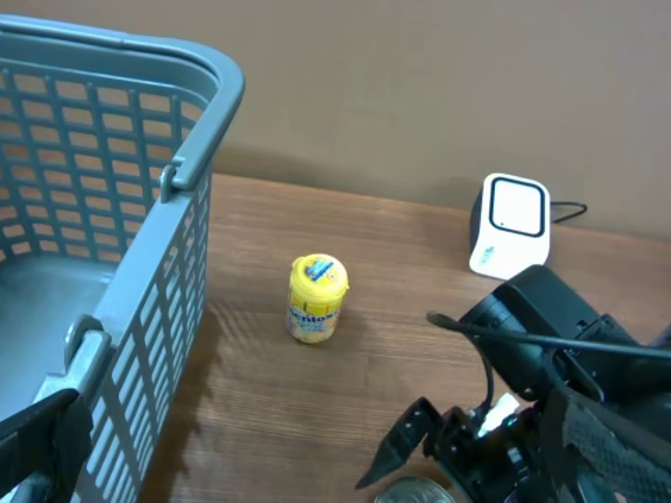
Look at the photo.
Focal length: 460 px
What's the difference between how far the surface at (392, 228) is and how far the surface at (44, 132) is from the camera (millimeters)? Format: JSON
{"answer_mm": 257}
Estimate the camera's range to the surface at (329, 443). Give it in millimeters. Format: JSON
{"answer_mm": 423}
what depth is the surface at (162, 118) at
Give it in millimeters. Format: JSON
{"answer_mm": 363}
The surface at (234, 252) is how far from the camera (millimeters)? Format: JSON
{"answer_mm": 575}
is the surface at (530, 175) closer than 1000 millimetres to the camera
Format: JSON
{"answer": true}
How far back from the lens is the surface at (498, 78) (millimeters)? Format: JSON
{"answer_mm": 574}
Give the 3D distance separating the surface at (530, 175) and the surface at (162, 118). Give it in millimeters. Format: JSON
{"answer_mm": 523}
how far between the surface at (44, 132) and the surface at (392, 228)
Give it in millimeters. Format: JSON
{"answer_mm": 431}
